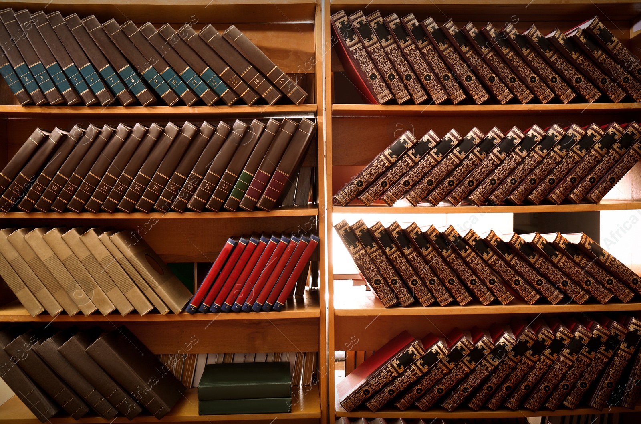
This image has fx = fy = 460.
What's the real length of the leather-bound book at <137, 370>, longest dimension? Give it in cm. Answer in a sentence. The longest measurement of the leather-bound book at <137, 370> is around 25.1 cm.
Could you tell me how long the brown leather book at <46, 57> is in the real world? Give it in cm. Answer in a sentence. A ruler laid along the brown leather book at <46, 57> would read about 26.0 cm.
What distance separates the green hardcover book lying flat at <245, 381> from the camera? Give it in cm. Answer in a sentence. The estimated depth of the green hardcover book lying flat at <245, 381> from the camera is 116.9 cm.
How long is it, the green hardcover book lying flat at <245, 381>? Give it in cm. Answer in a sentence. Physically, the green hardcover book lying flat at <245, 381> is about 23.8 cm in length.
